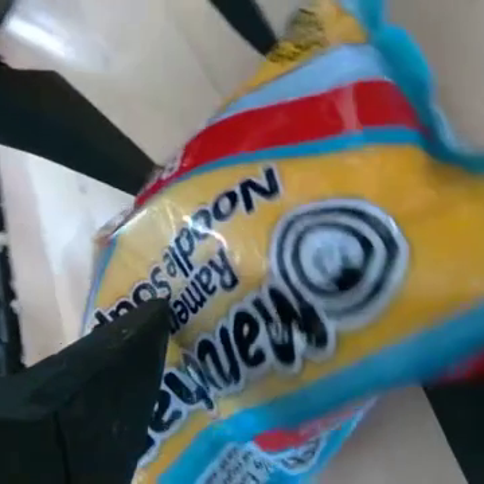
L/R offset from the jaws to the yellow Maruchan packet = 10 mm to the right.
Vertical end effector aim correction toward the yellow Maruchan packet (wrist cam) = Up.
the yellow Maruchan packet range from camera = 79 mm.
